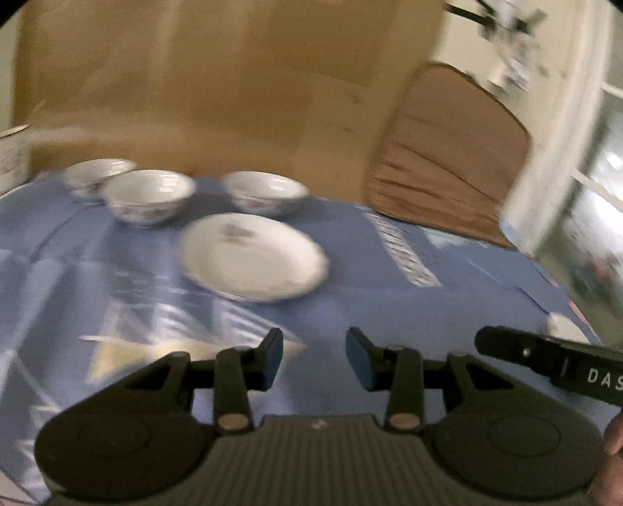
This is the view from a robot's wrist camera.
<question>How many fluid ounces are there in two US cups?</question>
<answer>There are 16 US fluid ounces in two US cups.</answer>
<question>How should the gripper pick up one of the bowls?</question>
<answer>Gently, by the rim</answer>
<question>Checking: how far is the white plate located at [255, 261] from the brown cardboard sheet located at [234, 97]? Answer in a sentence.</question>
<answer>The 3D distance between the white plate located at [255, 261] and the brown cardboard sheet located at [234, 97] comes to 0.290 m.</answer>
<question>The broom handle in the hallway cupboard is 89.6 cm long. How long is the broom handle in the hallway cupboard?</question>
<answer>The broom handle is 89.6 cm long.</answer>
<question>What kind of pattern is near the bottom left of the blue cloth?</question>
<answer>It has pale, pointed shapes with stripes, along with a yellowish patch.</answer>
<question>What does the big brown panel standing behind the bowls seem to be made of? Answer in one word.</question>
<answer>Cardboard</answer>
